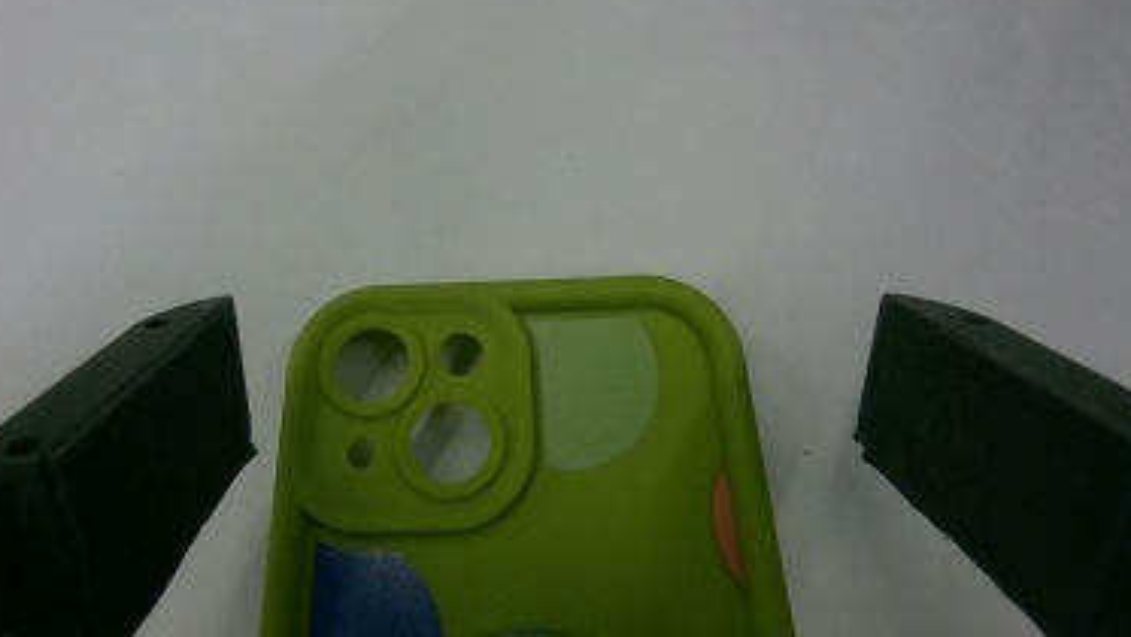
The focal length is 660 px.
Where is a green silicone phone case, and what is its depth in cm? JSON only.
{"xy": [526, 492], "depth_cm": 10.2}
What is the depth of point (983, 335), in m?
0.07
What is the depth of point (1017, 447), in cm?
6.8
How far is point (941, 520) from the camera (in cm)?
7.8
